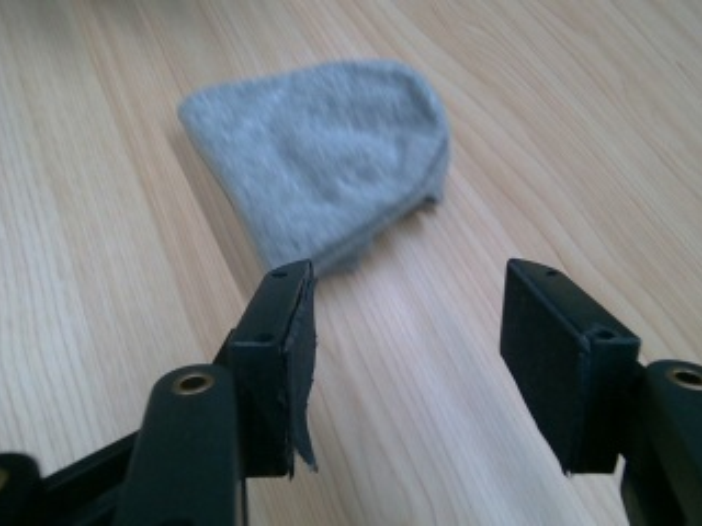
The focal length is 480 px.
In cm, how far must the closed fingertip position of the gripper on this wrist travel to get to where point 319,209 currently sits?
6.4

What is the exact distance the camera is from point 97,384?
139 millimetres

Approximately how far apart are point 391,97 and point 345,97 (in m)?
0.018

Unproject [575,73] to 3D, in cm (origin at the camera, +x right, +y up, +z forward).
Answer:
(13.1, 11.1, 27.1)

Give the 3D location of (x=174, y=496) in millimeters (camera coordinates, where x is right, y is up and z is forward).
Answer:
(-18, -24, 50)

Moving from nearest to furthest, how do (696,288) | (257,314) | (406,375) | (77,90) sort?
(257,314) < (406,375) < (77,90) < (696,288)

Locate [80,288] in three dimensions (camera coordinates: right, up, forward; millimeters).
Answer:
(-84, -8, 151)

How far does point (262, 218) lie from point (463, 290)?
0.080m

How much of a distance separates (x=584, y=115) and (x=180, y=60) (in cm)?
20.5

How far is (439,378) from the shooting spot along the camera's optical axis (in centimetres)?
16.2

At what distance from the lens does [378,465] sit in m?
0.144

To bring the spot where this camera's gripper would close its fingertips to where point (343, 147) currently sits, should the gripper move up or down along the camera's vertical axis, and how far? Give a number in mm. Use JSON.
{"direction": "up", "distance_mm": 49}

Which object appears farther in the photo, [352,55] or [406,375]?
[352,55]

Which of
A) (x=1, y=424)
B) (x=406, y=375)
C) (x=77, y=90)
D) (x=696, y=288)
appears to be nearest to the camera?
(x=1, y=424)

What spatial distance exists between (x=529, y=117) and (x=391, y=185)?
4.38 inches

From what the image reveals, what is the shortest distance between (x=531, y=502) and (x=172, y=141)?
0.180 m

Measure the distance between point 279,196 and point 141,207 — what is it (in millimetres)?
49

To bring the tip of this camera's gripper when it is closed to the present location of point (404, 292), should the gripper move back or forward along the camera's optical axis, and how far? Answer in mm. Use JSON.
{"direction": "forward", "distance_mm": 64}

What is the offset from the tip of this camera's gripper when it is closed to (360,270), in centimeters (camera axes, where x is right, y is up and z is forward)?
(-1.0, 0.4, 6.4)

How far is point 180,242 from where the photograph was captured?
166 mm

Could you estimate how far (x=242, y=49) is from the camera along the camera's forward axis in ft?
0.717

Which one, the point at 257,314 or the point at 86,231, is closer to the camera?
the point at 257,314

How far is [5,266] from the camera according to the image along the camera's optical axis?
0.149 meters

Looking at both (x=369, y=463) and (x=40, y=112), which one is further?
(x=40, y=112)

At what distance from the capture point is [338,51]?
0.763 feet

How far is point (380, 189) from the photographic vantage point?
17.5cm

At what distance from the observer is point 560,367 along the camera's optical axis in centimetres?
7.4
